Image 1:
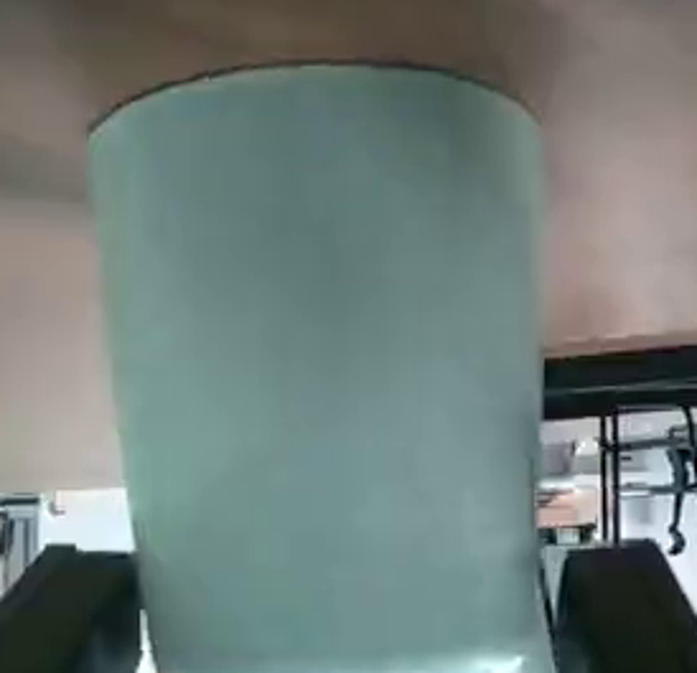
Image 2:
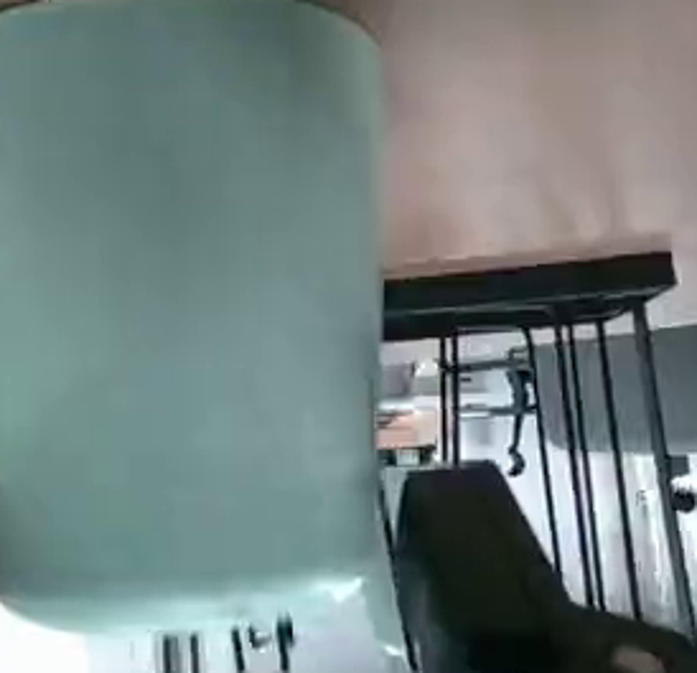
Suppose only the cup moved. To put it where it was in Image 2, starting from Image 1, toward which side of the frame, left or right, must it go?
left

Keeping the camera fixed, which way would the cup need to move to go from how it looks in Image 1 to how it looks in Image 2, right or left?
left

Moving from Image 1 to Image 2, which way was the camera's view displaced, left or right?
right

